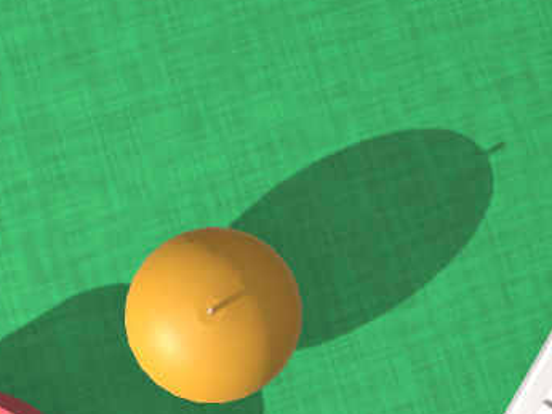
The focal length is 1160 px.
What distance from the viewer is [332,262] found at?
53.6 centimetres

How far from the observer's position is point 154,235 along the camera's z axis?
1.762ft

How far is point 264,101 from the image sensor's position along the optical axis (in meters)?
0.545

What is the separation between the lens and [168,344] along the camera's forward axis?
468 mm

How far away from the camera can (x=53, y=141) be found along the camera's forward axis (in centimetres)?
54.2

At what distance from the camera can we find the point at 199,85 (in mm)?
546

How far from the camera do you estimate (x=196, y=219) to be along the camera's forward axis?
0.538 metres
